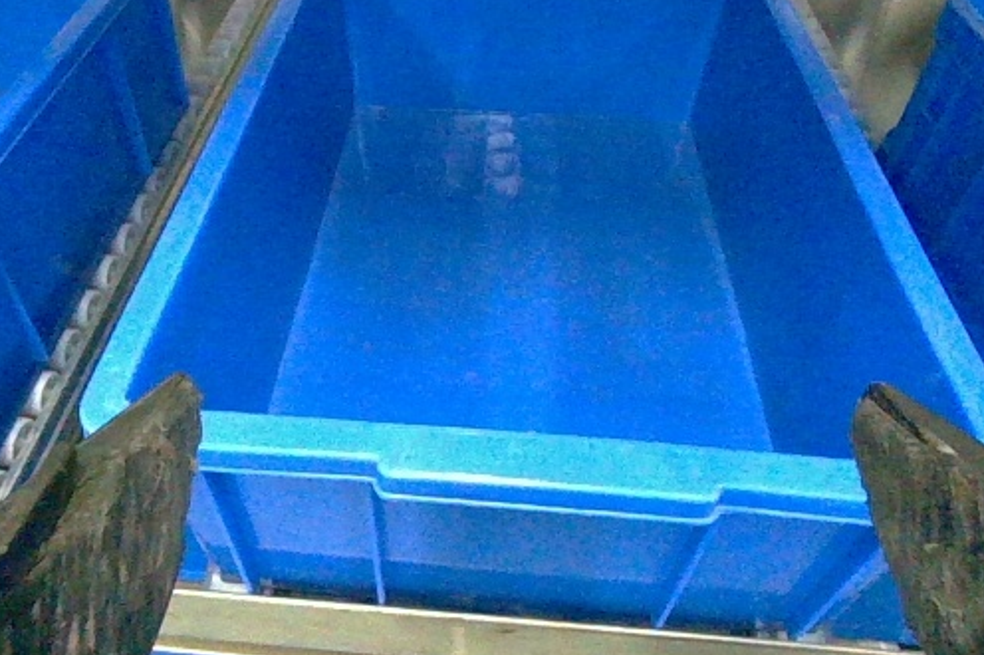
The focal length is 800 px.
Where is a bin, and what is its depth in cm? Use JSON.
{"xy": [534, 276], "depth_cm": 59.1}
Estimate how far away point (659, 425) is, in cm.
49.0
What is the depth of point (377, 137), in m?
0.727
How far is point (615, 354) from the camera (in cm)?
53.4
